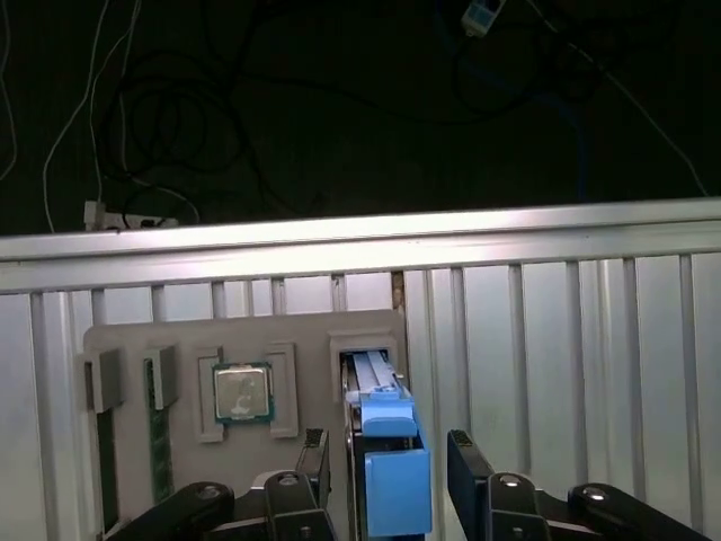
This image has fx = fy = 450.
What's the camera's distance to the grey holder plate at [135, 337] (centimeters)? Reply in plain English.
The grey holder plate at [135, 337] has a depth from the camera of 28.4cm.

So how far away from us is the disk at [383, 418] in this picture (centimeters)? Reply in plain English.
The disk at [383, 418] sits 14.6cm from the camera.

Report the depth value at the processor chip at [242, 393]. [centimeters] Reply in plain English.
From the viewpoint of this photo, the processor chip at [242, 393] is 27.5cm away.

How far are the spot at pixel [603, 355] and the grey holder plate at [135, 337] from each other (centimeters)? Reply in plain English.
The actual distance between the spot at pixel [603, 355] and the grey holder plate at [135, 337] is close to 31.2cm.

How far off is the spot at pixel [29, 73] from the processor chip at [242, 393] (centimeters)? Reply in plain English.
Straight-line distance, the processor chip at [242, 393] to the spot at pixel [29, 73]: 126.3cm.

